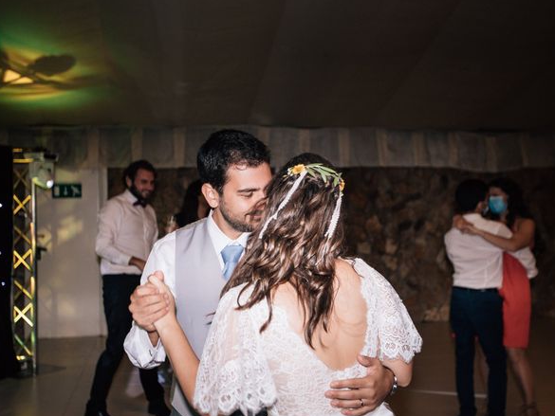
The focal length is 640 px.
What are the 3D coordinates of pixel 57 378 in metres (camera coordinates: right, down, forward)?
(-1.86, 1.45, 5.44)

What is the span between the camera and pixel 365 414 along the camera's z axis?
61.6 inches

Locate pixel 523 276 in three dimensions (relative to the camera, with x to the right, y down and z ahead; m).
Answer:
(1.48, 0.41, 3.86)

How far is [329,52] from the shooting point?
554 cm

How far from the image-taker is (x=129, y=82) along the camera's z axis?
594cm

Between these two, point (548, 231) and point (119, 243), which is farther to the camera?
point (548, 231)

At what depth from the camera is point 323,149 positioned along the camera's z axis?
25.5 ft

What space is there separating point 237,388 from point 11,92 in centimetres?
522

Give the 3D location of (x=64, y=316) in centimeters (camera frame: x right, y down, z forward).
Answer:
(-249, 127, 751)

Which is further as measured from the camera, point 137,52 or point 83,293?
point 83,293

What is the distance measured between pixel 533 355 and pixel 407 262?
2480 millimetres

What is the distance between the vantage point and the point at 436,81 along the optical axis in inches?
250

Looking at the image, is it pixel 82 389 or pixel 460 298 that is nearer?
pixel 460 298

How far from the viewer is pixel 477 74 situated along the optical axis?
6.16m

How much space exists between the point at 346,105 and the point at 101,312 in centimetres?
371

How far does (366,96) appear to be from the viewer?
6.70 m

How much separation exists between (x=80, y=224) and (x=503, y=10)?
5128 mm

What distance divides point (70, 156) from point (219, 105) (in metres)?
1.98

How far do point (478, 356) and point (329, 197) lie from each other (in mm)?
3310

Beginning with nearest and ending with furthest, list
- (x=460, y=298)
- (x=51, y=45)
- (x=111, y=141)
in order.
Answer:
1. (x=460, y=298)
2. (x=51, y=45)
3. (x=111, y=141)

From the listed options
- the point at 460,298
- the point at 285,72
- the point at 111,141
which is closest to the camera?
the point at 460,298

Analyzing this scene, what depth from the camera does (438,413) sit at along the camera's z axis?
14.0 feet

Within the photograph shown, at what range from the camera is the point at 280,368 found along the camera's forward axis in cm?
145
